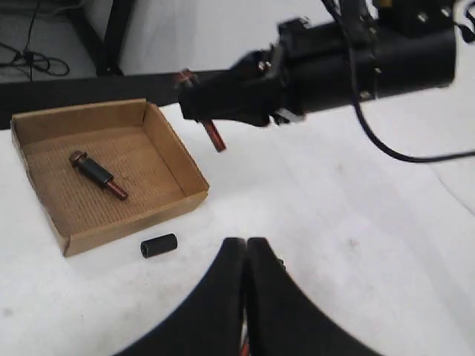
To move the stiff-looking rusty bolt at x=86, y=165 closer to the middle of the picture, which way would it have to go, left or right?
right

Someone sees this photo reflected in a mirror. Which half, right or left, should they look at to find the stiff-looking rusty bolt at x=86, y=165?
right

If this photo were mirrored left to right, would the cardboard box at x=128, y=135 end up on the right half?
yes

